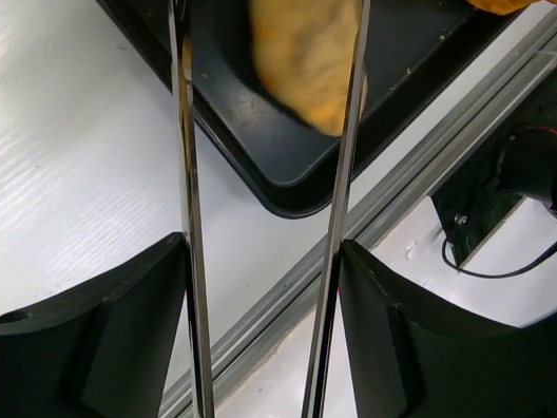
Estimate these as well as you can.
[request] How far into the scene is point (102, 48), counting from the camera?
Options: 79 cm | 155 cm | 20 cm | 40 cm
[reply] 20 cm
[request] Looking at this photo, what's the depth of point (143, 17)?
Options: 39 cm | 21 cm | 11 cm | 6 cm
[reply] 21 cm
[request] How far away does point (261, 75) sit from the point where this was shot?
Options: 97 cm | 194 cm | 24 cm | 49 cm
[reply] 24 cm
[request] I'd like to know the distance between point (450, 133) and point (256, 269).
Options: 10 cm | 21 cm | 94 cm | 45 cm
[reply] 21 cm
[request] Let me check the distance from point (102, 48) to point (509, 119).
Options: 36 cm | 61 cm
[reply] 36 cm
